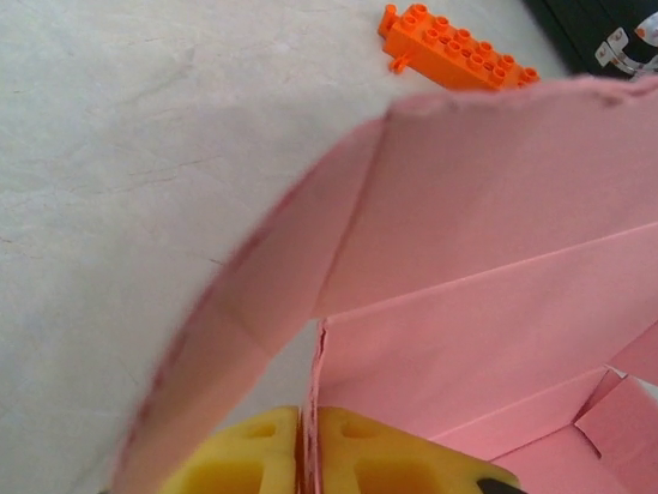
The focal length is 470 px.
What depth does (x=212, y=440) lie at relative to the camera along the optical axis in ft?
0.24

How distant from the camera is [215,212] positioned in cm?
22.6

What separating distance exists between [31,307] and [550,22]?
382mm

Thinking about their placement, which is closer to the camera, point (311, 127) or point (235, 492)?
point (235, 492)

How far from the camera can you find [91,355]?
0.596 feet

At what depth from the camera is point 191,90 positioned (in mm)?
258

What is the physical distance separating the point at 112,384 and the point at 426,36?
261 mm

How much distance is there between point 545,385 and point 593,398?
54 millimetres

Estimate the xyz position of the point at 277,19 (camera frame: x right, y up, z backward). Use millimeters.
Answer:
(-33, 146, -302)

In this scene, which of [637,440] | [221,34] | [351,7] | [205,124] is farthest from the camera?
[351,7]

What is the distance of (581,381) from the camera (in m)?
0.19

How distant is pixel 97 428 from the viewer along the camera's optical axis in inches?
6.70

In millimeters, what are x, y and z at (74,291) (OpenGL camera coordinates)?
(-107, -19, -192)

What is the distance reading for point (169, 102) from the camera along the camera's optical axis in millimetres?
251

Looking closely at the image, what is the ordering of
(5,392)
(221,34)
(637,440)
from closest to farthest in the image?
(5,392)
(637,440)
(221,34)

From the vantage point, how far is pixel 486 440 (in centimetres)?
18.1

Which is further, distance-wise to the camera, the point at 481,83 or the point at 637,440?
the point at 481,83

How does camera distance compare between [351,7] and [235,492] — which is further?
[351,7]

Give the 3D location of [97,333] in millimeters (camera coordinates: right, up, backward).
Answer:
(-94, -35, -186)

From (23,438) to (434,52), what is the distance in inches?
11.45

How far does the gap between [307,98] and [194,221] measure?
10.5cm

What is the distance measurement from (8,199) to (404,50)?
0.24 metres

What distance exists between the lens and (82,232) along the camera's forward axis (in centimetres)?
20.5
